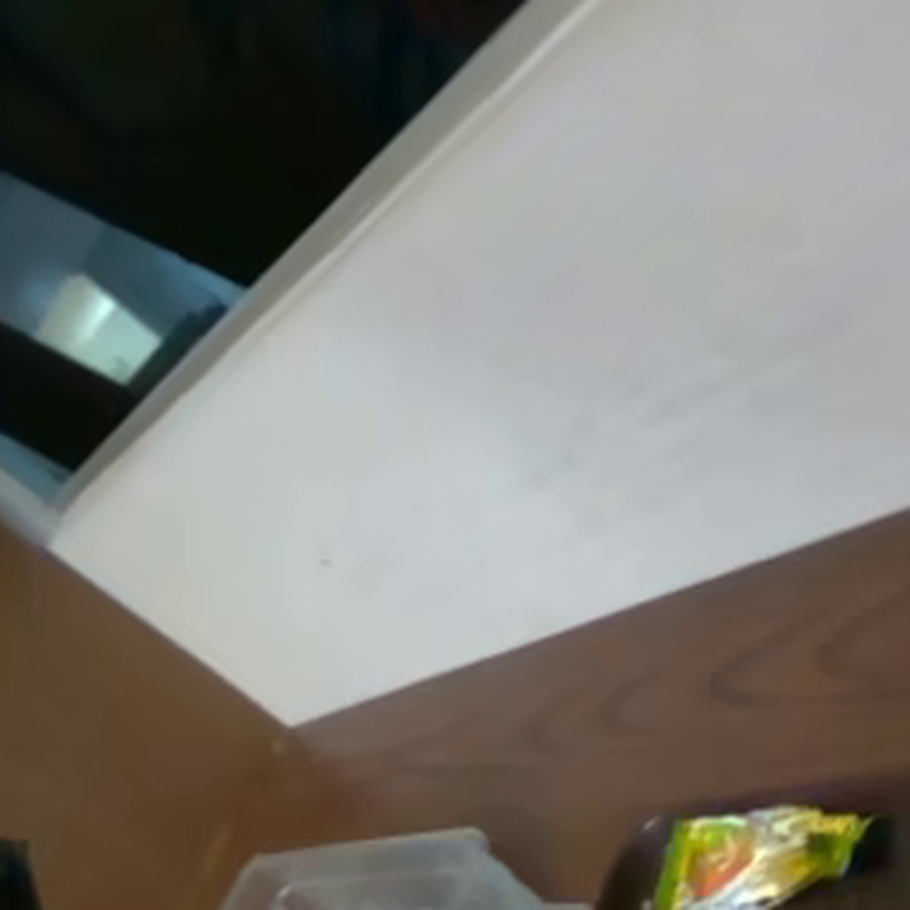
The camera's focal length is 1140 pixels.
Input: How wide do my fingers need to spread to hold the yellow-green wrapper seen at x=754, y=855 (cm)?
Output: About 4.7 centimeters
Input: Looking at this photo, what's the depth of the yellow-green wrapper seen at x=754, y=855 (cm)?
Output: About 58.9 centimeters
